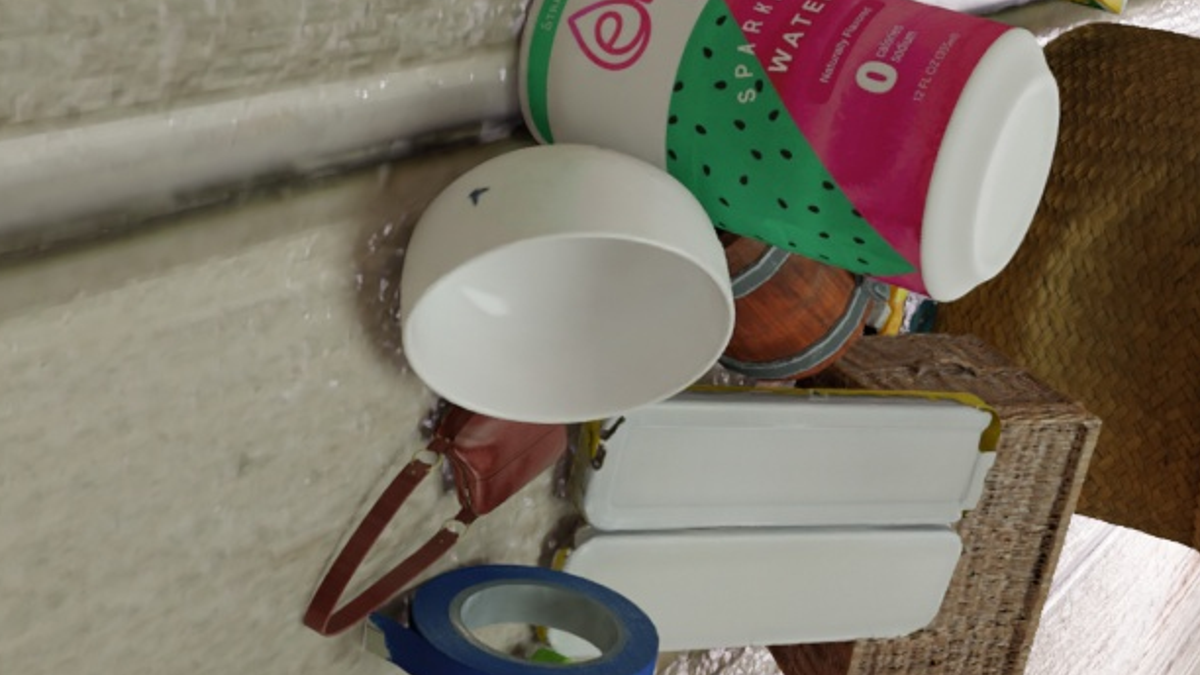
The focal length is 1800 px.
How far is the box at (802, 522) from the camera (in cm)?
78.2
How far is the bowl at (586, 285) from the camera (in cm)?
58.0
